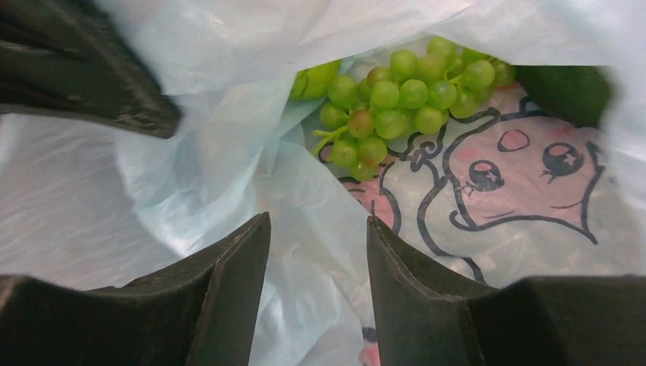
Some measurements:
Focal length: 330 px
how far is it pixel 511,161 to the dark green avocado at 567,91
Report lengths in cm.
5 centimetres

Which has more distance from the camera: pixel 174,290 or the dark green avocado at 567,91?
the dark green avocado at 567,91

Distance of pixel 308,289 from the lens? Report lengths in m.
0.20 metres

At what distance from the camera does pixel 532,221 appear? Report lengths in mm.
215 millimetres

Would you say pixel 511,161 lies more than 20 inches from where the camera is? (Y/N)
N

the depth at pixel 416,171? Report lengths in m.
0.23 metres

